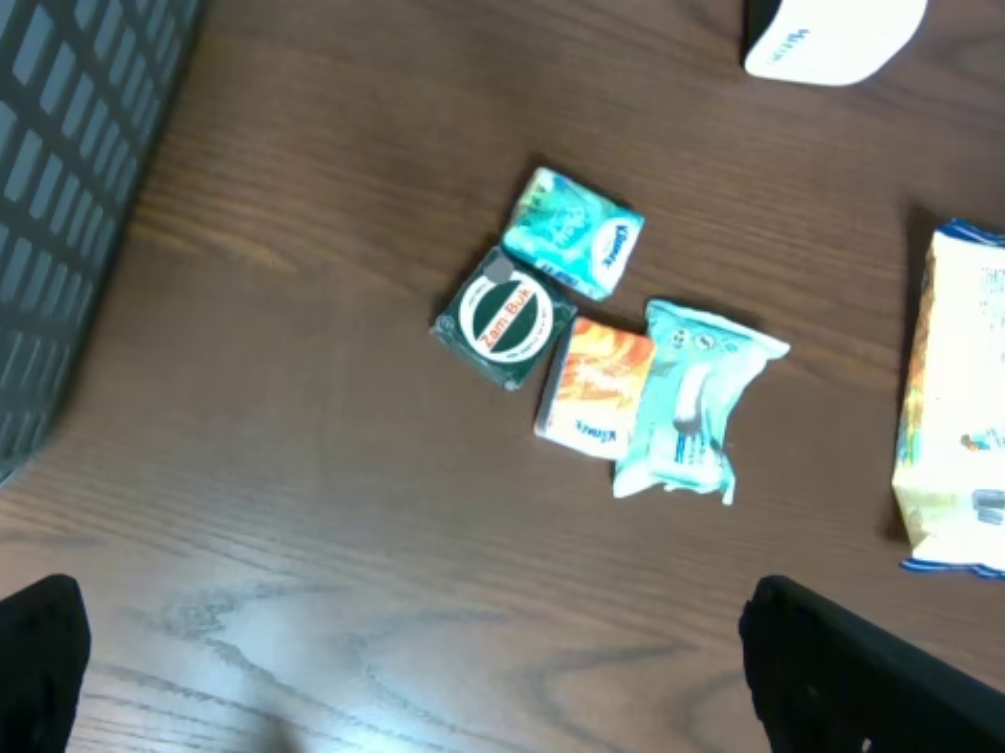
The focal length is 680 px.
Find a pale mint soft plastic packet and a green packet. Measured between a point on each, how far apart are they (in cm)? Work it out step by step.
Pale mint soft plastic packet: at (712, 354), depth ≈ 40.0 cm
Green packet: at (503, 321), depth ≈ 40.2 cm
Offset in the image plane ≈ 12.5 cm
Depth offset = 40.2 - 40.0 = 0.2 cm
Distance = √(offset in the image plane² + depth offset²) = √(12.5² + 0.2²) = 12.5 cm
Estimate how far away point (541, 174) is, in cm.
40.9
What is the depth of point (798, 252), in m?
0.45
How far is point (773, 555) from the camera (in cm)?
43.0
